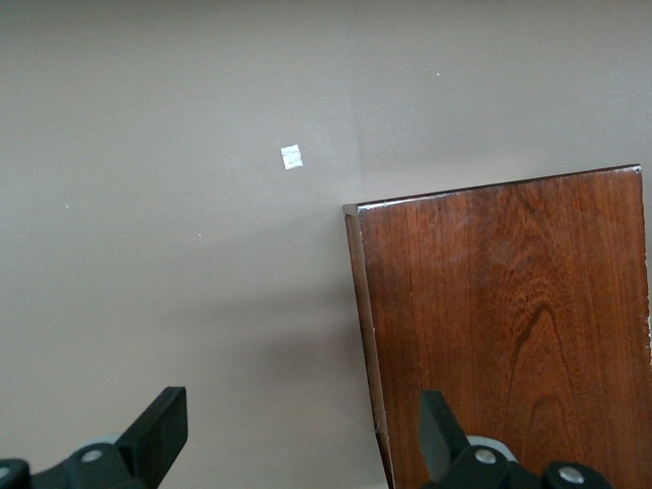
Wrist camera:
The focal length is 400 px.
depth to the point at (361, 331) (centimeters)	56.7
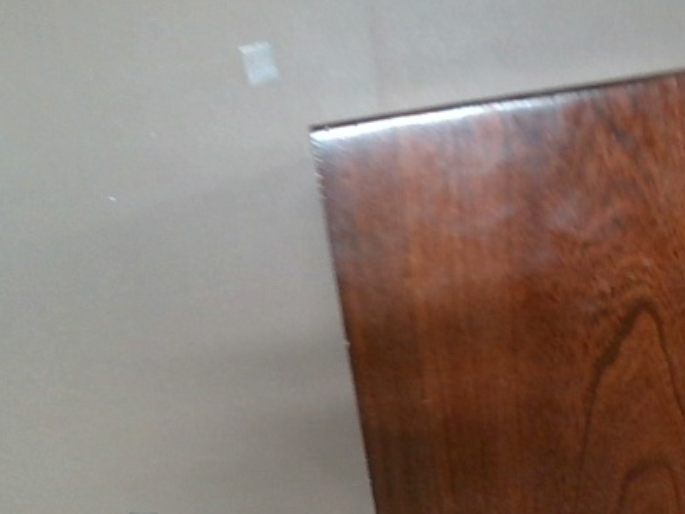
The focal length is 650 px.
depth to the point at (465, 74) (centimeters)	52.4
